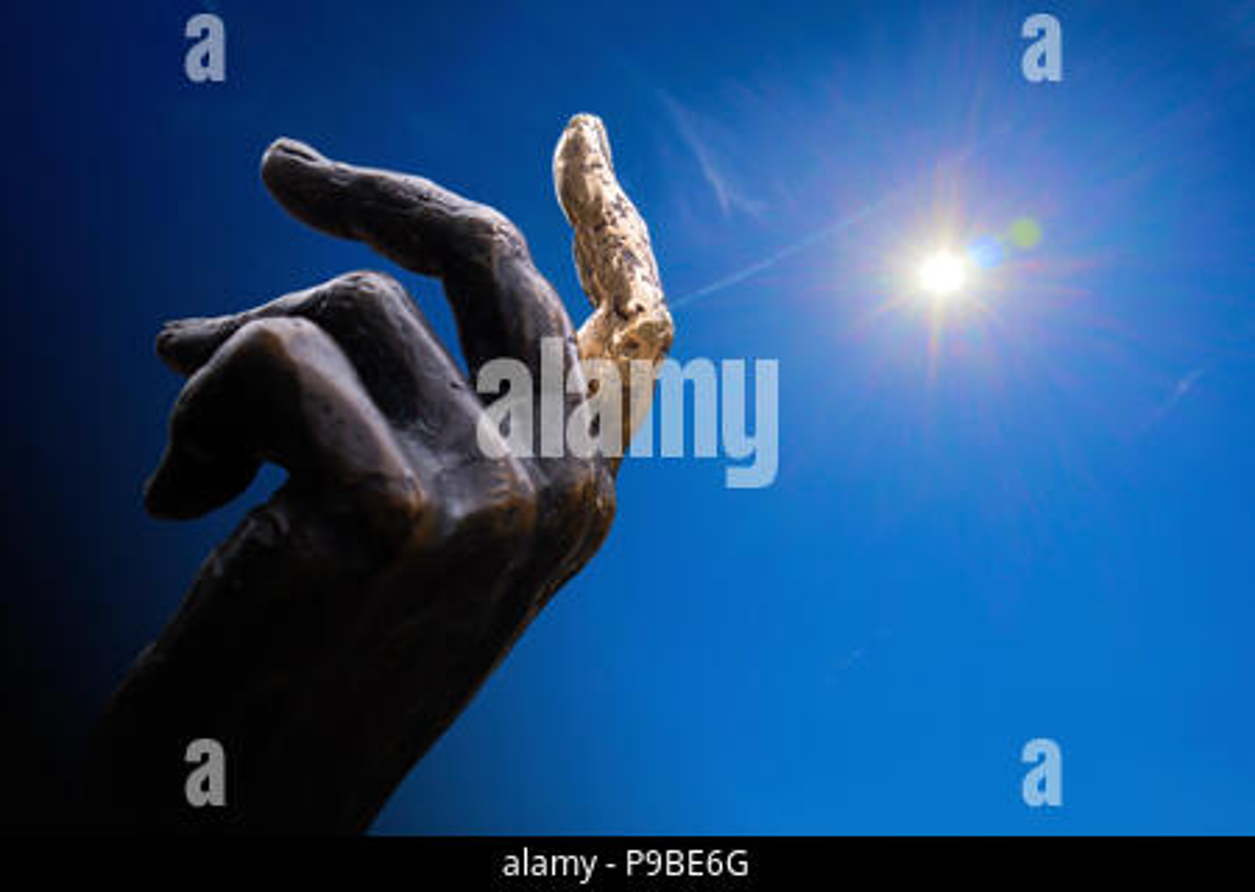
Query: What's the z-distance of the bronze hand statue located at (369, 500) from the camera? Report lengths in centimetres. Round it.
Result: about 34 cm
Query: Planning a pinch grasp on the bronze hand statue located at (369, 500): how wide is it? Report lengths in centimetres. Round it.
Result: about 14 cm
